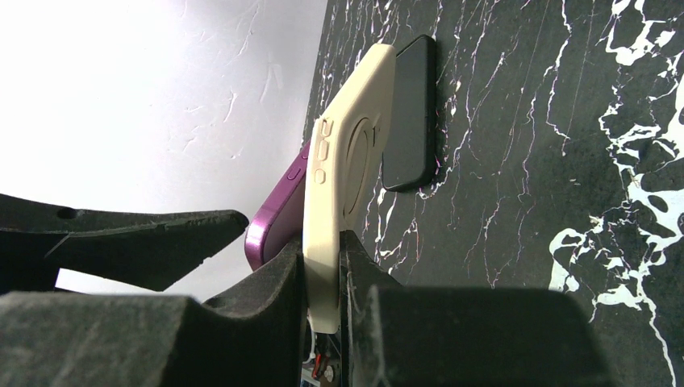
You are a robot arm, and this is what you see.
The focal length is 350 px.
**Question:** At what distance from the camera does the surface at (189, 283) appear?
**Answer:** 28.3 in

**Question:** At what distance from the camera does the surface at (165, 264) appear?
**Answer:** 7.2 in

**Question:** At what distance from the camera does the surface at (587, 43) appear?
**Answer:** 8.1 in

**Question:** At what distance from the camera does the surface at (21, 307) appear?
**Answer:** 1.3 in

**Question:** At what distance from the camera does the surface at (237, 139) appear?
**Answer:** 27.2 in

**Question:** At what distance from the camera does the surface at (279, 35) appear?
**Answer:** 26.8 in

